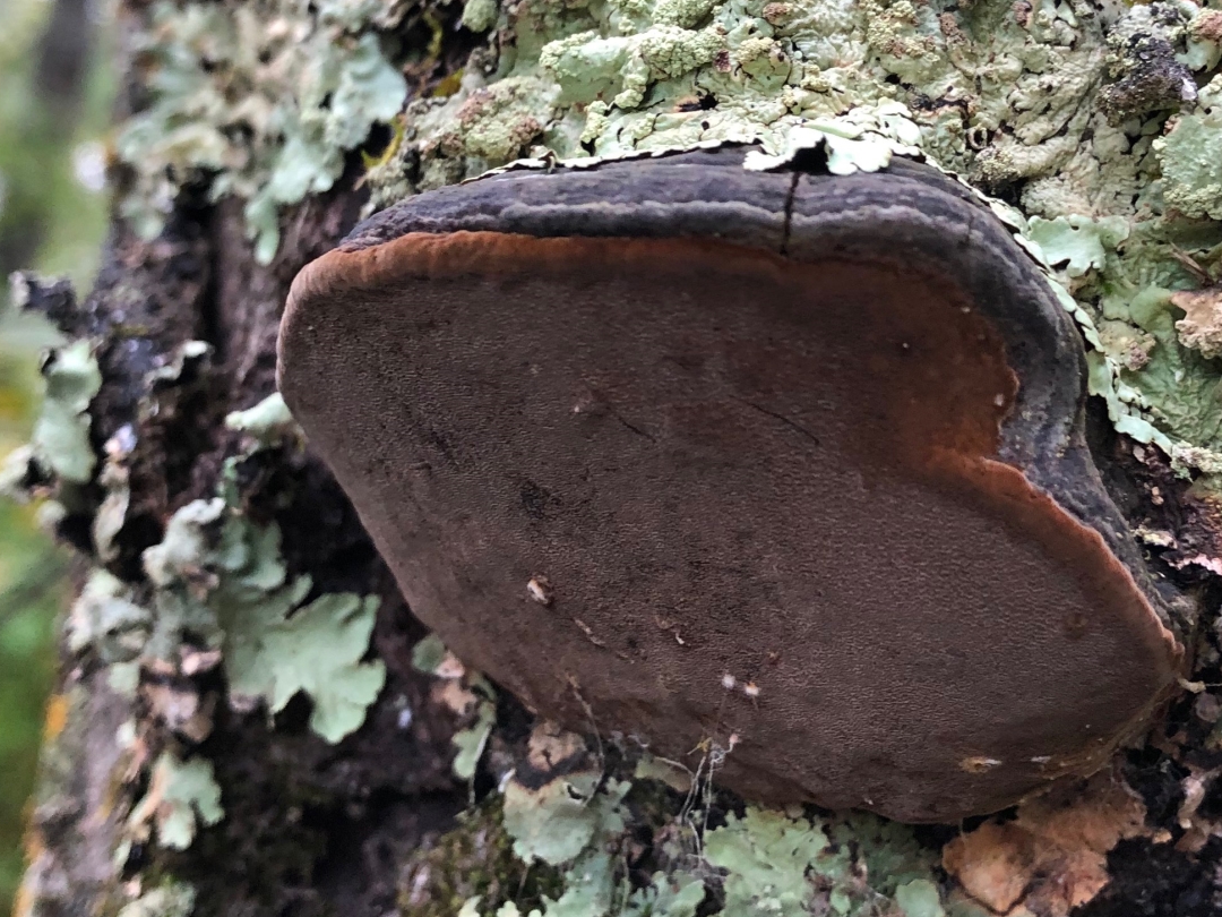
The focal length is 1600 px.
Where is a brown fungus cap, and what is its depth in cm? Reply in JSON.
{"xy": [738, 472], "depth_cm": 18.2}
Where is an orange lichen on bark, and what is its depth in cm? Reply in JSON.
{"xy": [1047, 849], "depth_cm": 20.4}
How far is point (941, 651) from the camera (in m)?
0.185
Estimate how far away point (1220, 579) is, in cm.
18.8
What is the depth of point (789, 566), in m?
0.187
